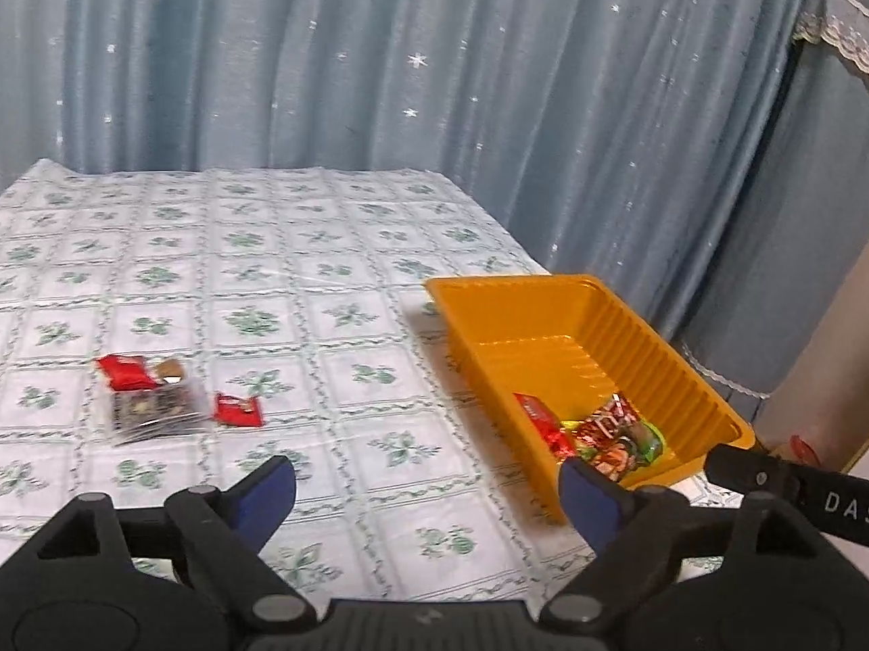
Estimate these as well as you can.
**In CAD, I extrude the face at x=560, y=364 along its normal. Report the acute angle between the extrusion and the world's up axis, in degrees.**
~1 degree

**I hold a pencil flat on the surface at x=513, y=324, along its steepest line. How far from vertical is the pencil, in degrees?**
~16 degrees

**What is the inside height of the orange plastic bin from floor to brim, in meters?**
~0.066 metres

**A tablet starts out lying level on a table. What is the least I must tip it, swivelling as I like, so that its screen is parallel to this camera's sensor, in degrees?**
~56 degrees

